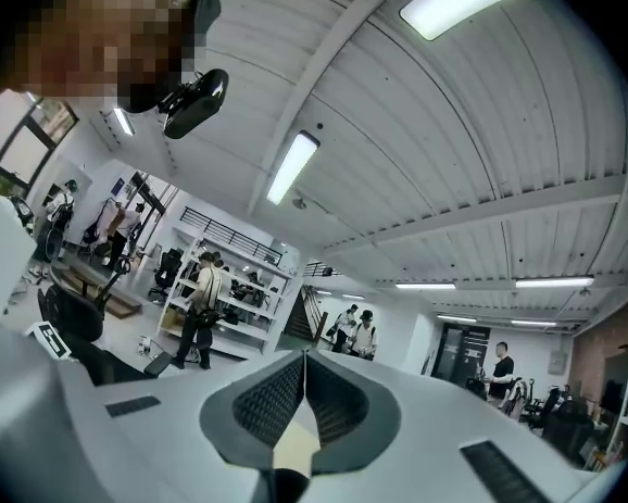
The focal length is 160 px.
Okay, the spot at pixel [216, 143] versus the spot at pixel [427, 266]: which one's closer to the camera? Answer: The spot at pixel [216, 143].
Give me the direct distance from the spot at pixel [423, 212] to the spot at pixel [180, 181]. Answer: 4.52 meters.
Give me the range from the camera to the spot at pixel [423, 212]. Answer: 1.89 meters.
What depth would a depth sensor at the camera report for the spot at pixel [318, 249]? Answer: 4.07 meters.
